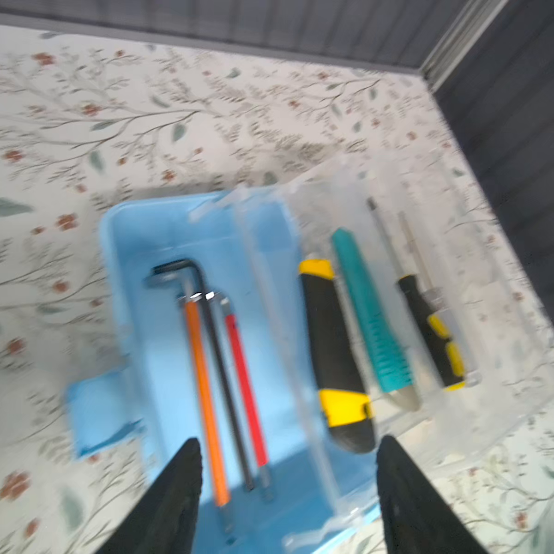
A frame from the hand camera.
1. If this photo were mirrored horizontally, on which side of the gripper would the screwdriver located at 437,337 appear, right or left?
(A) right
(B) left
B
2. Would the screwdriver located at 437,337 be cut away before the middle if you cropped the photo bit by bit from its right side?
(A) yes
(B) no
A
